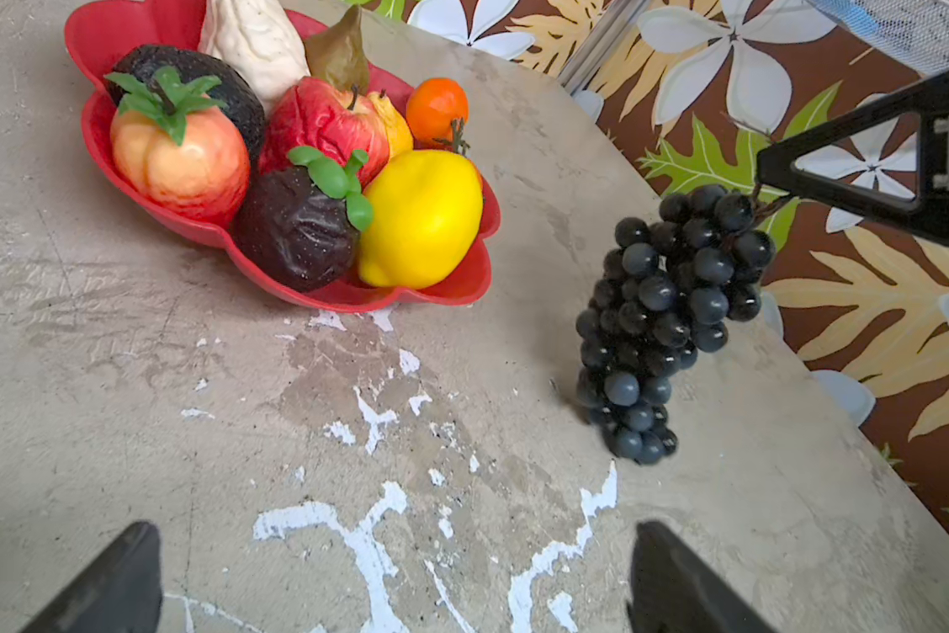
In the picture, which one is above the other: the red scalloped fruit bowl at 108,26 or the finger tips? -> The red scalloped fruit bowl at 108,26.
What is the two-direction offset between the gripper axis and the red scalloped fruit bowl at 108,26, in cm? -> 14.4 centimetres left, 4.7 centimetres up.
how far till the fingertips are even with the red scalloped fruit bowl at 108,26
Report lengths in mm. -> About 245 millimetres.
